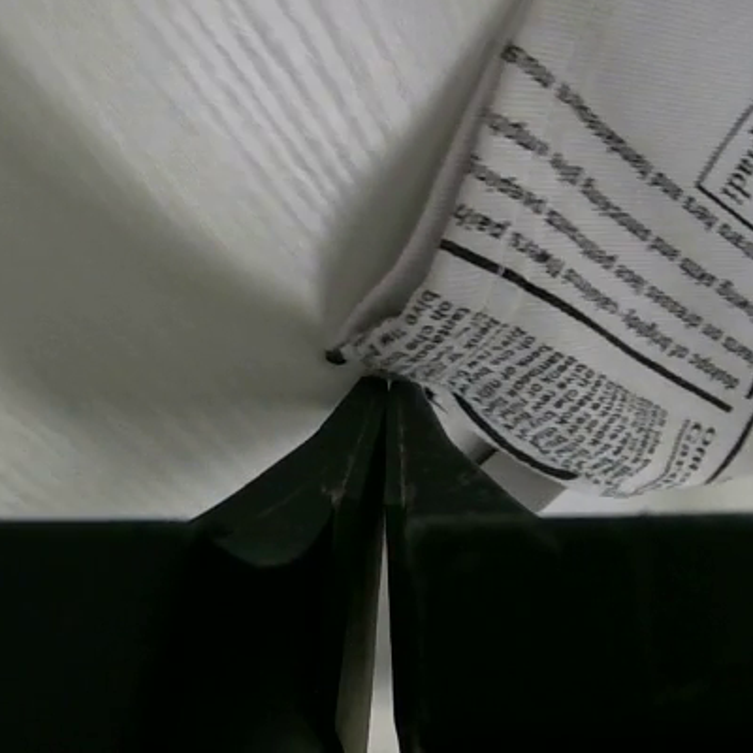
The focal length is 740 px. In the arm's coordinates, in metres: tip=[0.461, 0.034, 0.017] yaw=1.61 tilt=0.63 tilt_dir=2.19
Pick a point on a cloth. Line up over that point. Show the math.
Cloth: at (708, 253)
Spot straight below the gripper: (386, 392)
Offset right in the picture ≈ 0.074 m
Offset up in the picture ≈ 0.017 m
Picture right, in the arm's axes = (cos(yaw), sin(yaw)) = (cos(1.61), sin(1.61)) = (-0.039, 0.999)
Picture up, in the arm's axes = (-sin(yaw), cos(yaw)) = (-0.999, -0.039)
Move = offset right × picture right + offset up × picture up = 0.074 × (-0.039, 0.999) + 0.017 × (-0.999, -0.039) = (-0.020, 0.073) m
Goal = tip + move = (0.461, 0.034) + (-0.020, 0.073) = (0.441, 0.107) m
Length of the move = √((-0.020)² + 0.073²) = 0.076 m
Lined up already (within 0.02 m)? 0.076 ≥ 0.02, so no
